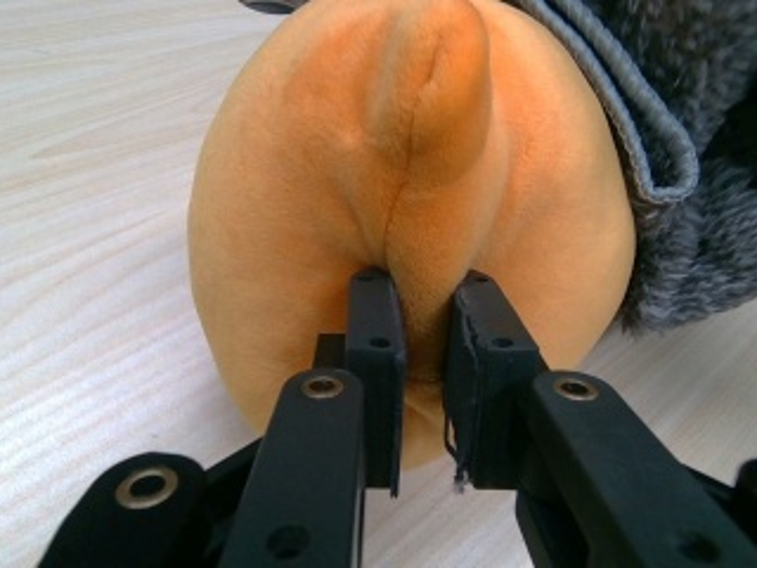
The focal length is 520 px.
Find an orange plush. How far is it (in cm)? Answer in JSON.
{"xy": [410, 159], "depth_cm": 9.2}
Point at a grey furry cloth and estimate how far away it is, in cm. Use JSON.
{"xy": [755, 204], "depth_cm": 13.9}
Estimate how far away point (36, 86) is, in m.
0.241
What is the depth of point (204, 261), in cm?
10.7
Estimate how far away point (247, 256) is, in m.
0.099
